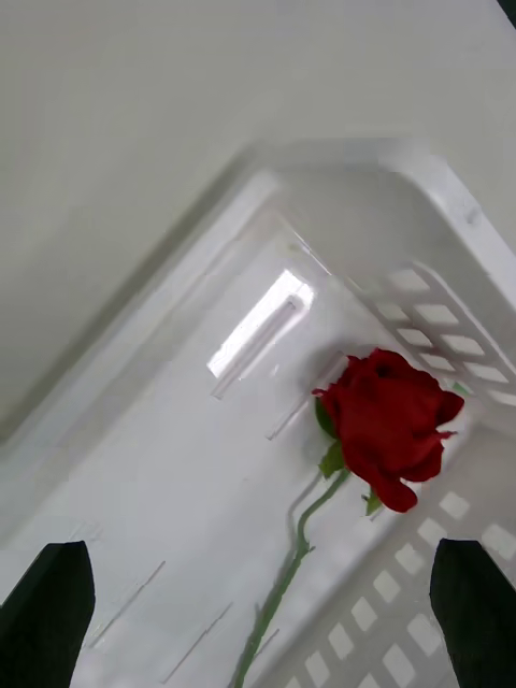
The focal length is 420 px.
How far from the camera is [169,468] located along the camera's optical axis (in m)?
0.260

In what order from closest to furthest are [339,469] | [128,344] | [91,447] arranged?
1. [128,344]
2. [91,447]
3. [339,469]

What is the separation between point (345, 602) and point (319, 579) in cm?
2.5

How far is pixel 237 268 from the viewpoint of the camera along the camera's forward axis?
9.74 inches

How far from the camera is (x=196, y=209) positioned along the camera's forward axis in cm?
24.6

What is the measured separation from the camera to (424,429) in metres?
0.222

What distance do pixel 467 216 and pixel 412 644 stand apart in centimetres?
25.8

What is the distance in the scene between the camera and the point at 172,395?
252mm

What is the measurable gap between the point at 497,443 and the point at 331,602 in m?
0.167

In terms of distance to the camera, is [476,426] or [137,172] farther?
[476,426]

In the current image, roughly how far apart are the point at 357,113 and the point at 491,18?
4.42 inches

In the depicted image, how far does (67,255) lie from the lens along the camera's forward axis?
0.763 ft

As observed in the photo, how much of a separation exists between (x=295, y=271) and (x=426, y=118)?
135 mm

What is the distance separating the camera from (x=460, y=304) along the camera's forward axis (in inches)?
7.78

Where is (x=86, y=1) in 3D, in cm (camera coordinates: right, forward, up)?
(-8.5, 21.3, 17.5)

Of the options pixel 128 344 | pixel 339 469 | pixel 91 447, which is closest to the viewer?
pixel 128 344

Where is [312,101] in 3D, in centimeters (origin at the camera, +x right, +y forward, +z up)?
(3.6, 25.1, 14.6)

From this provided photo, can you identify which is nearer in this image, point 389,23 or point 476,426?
point 389,23

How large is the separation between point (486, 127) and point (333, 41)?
121 millimetres

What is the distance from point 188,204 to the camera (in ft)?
0.801

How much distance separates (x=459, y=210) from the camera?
6.12 inches

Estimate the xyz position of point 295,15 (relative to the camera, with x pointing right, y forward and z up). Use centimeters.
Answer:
(2.4, 24.0, 18.9)

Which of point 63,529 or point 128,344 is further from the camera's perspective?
point 63,529
